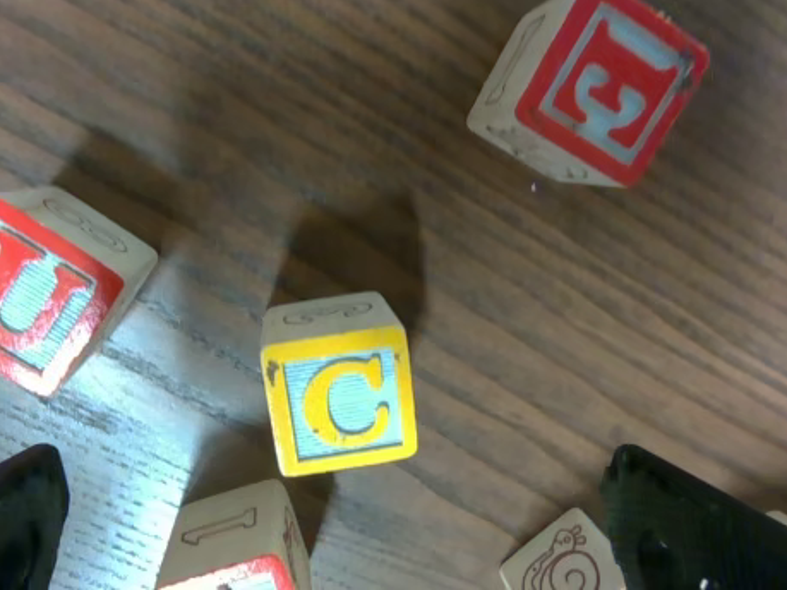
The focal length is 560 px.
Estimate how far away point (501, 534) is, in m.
0.159
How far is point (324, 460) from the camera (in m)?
0.117
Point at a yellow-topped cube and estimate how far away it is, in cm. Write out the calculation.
Position in the image: (335, 350)
Endpoints: (266, 394), (410, 372)
Span in pixels = sqrt((410 - 266)**2 + (394 - 372)**2) = 146 px
Physical span ~ 2.9 cm
Depth = focal length * physical span / span in pixels = 560 * 2.9 / 146 = 11.1 cm
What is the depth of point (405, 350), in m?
0.112
